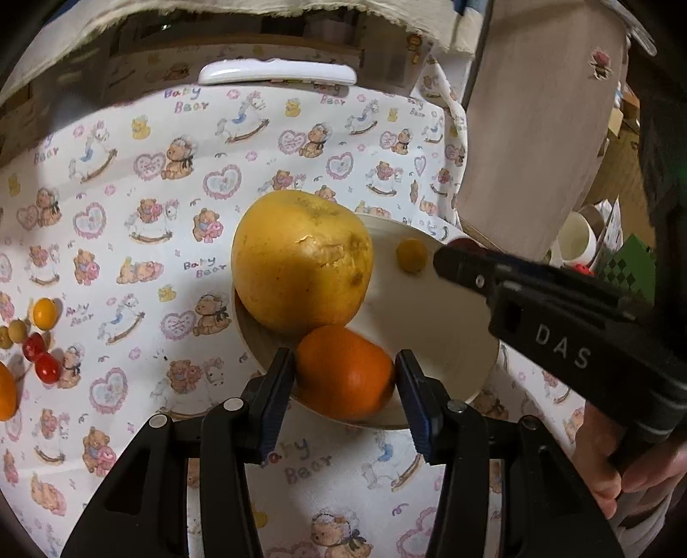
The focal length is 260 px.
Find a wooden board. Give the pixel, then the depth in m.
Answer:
(537,128), 0.219 m

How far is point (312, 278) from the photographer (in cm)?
12.2

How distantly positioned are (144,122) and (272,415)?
0.210 meters

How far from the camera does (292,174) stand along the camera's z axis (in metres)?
0.244

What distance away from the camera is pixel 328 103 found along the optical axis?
0.206m

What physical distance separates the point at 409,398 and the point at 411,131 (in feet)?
1.054

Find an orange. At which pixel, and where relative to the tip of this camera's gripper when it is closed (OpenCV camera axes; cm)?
(343, 371), offset (0.1, -0.3, -3.6)

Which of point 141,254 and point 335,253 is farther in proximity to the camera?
point 141,254

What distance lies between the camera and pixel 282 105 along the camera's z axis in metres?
0.185

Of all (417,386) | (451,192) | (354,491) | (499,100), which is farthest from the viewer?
(451,192)

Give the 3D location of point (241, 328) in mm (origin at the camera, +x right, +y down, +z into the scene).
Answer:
(-56, 23, 138)

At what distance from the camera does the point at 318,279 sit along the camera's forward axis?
123mm

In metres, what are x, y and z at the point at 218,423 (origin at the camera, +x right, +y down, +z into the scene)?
(-0.036, 0.040, 0.063)

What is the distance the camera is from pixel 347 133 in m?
0.244

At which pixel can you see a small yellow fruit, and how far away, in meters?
(410, 256), 0.222 meters

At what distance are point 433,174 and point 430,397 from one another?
35.5cm

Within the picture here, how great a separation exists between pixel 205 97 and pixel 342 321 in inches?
7.66

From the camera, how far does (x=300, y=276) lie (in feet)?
0.397

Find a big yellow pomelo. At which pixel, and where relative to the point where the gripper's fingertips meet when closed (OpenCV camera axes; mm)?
(301, 261), offset (-19, -46, -11)

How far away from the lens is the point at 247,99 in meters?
0.164

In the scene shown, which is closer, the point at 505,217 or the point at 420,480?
the point at 420,480

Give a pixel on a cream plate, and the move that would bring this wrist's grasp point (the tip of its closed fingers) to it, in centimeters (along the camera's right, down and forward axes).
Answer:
[434,317], offset (7.4, -1.0, 7.0)
